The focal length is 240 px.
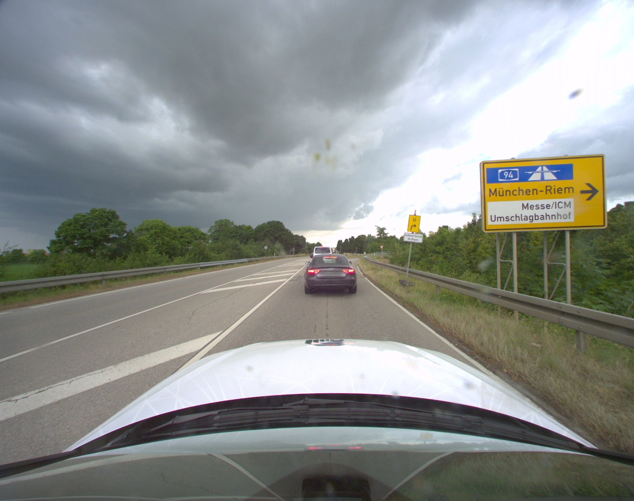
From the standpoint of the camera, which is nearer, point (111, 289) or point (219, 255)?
point (111, 289)

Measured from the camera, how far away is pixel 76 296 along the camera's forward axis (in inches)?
333

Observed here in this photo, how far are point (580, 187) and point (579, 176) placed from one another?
0.77 ft

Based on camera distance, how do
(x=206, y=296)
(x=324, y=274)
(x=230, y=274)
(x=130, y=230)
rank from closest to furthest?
1. (x=324, y=274)
2. (x=206, y=296)
3. (x=230, y=274)
4. (x=130, y=230)

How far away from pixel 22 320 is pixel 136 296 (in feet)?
10.0

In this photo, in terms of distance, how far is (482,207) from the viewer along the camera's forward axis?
5.05 meters

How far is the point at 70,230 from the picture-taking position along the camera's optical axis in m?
31.3

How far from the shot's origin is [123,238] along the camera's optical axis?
3778 centimetres

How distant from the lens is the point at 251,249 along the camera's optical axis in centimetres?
4159

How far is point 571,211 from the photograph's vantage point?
4.90 m

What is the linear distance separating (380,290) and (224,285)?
6.80 meters

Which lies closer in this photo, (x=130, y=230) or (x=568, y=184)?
(x=568, y=184)

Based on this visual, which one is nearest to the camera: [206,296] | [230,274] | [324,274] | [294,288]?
[324,274]

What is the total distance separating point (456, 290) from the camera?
576cm

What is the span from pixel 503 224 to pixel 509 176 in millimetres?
1019

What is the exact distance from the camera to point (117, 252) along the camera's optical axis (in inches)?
1605

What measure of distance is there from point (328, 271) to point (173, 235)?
169ft

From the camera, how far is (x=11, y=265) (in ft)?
33.8

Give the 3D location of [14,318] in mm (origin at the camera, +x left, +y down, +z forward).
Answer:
(7299, 1620, 5635)

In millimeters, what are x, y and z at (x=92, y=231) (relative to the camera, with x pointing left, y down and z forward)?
(34761, -2604, 35955)

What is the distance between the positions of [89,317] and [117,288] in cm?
563

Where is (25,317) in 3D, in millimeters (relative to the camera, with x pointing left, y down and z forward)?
(7128, 1639, 5721)

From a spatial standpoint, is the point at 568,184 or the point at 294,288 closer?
the point at 568,184
